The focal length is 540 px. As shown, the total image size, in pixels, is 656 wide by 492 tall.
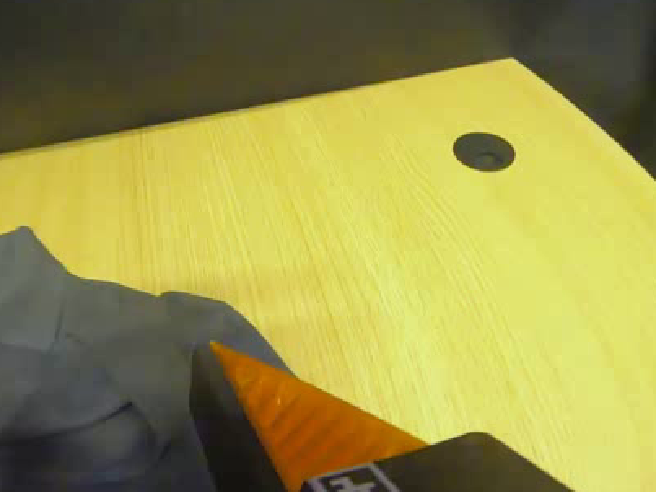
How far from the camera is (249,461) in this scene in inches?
3.99

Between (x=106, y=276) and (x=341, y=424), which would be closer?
(x=341, y=424)

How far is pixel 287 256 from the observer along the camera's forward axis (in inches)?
13.78

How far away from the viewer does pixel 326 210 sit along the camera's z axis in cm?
37.8

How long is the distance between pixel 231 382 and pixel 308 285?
199 millimetres

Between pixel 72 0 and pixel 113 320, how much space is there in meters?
0.25

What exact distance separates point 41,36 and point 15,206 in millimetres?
165

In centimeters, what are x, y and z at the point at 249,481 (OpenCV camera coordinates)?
(-0.9, 5.5, 9.9)

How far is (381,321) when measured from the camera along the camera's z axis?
1.032 ft

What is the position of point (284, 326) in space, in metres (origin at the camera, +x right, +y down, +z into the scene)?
(-0.023, 0.053, 0.309)

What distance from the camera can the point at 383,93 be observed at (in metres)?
0.48

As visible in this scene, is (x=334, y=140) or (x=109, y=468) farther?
(x=334, y=140)

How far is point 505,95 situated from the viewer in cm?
47.4

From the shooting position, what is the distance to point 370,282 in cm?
33.5

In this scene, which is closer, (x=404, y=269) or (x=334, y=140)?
(x=404, y=269)

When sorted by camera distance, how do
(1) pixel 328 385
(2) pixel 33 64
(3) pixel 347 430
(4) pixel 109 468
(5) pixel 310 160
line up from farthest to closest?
(5) pixel 310 160 > (2) pixel 33 64 > (1) pixel 328 385 > (4) pixel 109 468 > (3) pixel 347 430

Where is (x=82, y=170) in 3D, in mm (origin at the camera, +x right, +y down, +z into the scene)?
(-209, -72, 406)

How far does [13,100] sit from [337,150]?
27.5 cm

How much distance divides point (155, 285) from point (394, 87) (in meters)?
0.31

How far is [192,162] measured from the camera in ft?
1.35

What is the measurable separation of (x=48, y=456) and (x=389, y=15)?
0.43 metres

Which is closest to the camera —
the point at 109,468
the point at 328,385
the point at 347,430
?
the point at 347,430

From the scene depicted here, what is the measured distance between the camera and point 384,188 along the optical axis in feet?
1.29
